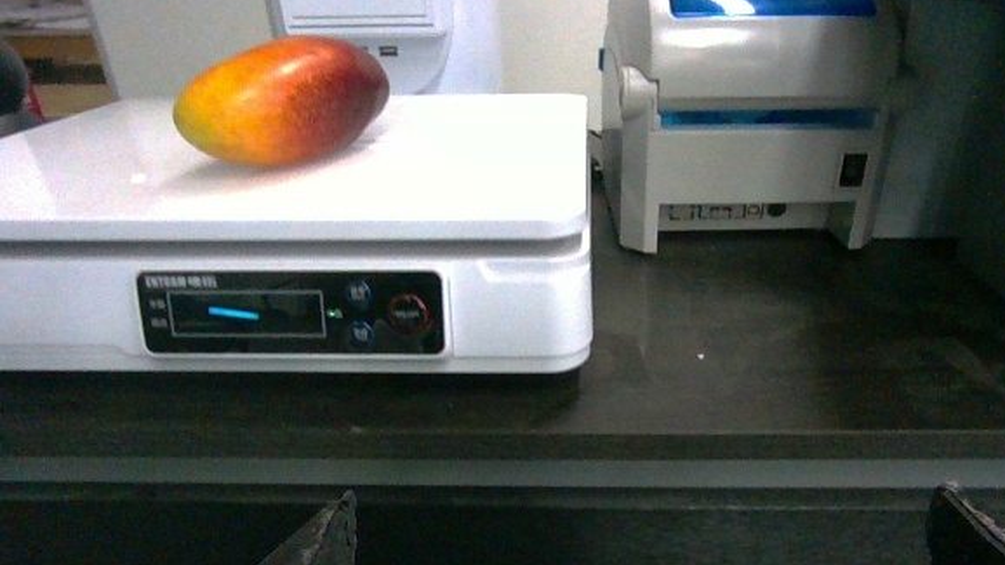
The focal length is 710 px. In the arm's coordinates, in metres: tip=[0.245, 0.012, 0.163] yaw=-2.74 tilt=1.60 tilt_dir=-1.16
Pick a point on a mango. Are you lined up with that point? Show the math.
Mango: pixel (284, 103)
Where the gripper would land if it went straight down: below the picture
Gap right in the picture ~ -0.149 m
Gap up in the picture ~ 0.266 m
Picture right, in the arm's axes = (cos(yaw), sin(yaw)) = (cos(-2.74), sin(-2.74)) = (-0.920, -0.391)
Picture up, in the arm's axes = (-sin(yaw), cos(yaw)) = (0.391, -0.920)
Move = gap right * picture right + gap up * picture up = -0.149 * (-0.920, -0.391) + 0.266 * (0.391, -0.920) = (0.241, -0.186) m
Target = tip + move = (0.245, 0.012) + (0.241, -0.186) = (0.486, -0.174) m
Distance to move = sqrt(0.241**2 + (-0.186)**2) = 0.304 m
Lined up (within 0.02 m)? 0.304 >= 0.02, so no
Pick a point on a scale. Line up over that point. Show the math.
Scale: pixel (426, 249)
Where the gripper would land if it went straight down: below the picture
Gap right in the picture ~ -0.074 m
Gap up in the picture ~ 0.205 m
Picture right, in the arm's axes = (cos(yaw), sin(yaw)) = (cos(-2.74), sin(-2.74)) = (-0.920, -0.391)
Picture up, in the arm's axes = (-sin(yaw), cos(yaw)) = (0.391, -0.920)
Move = gap right * picture right + gap up * picture up = -0.074 * (-0.920, -0.391) + 0.205 * (0.391, -0.920) = (0.148, -0.160) m
Target = tip + move = (0.245, 0.012) + (0.148, -0.160) = (0.393, -0.148) m
Distance to move = sqrt(0.148**2 + (-0.160)**2) = 0.218 m
Lined up before moving (within 0.02 m)? 0.218 >= 0.02, so no
